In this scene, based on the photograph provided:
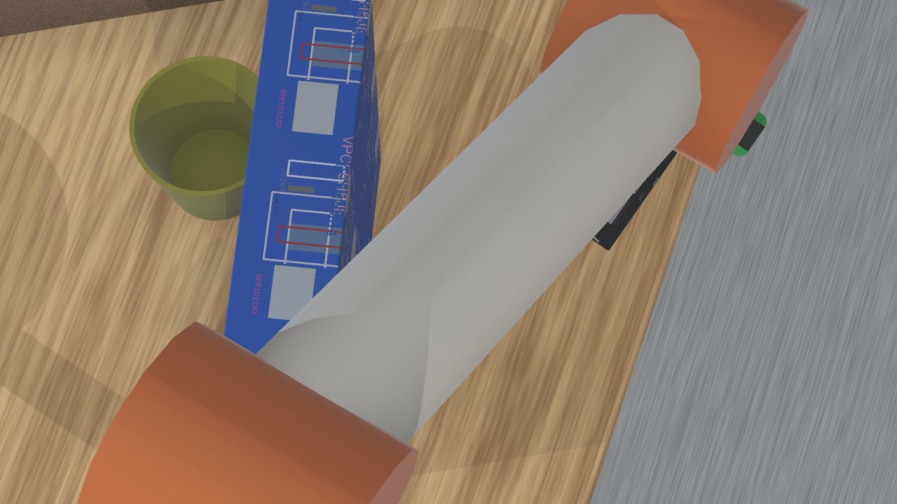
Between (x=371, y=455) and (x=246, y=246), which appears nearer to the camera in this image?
(x=371, y=455)

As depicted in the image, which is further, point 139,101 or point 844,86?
point 844,86

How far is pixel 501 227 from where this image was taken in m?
0.940

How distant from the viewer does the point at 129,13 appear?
5.293 feet

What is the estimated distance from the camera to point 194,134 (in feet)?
5.207

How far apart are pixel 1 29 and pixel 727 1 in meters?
0.687

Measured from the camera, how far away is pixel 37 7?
1.578m

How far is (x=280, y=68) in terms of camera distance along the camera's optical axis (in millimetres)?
1311

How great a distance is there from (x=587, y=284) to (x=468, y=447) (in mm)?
132

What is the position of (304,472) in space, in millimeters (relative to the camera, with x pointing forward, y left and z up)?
(824, 49, -75)

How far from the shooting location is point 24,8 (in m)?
1.576

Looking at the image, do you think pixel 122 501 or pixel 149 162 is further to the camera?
pixel 149 162

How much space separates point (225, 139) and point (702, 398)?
2.788 feet

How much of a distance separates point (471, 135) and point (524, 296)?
65.3cm

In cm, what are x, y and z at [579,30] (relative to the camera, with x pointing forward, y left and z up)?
(105.9, -5.7, 9.6)

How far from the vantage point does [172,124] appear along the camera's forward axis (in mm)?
1559

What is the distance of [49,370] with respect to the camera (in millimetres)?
1544

